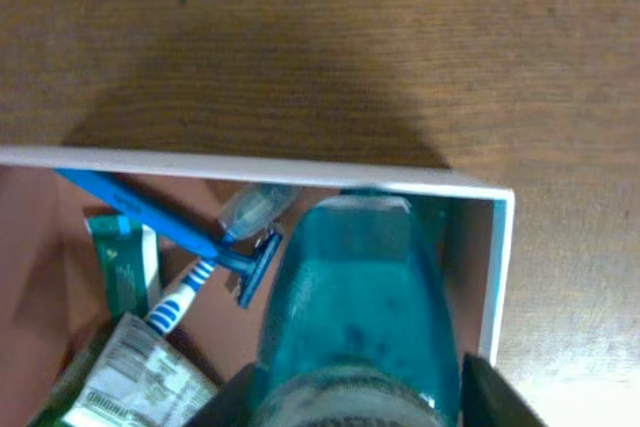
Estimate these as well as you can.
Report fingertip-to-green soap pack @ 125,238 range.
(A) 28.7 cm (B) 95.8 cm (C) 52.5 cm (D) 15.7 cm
D
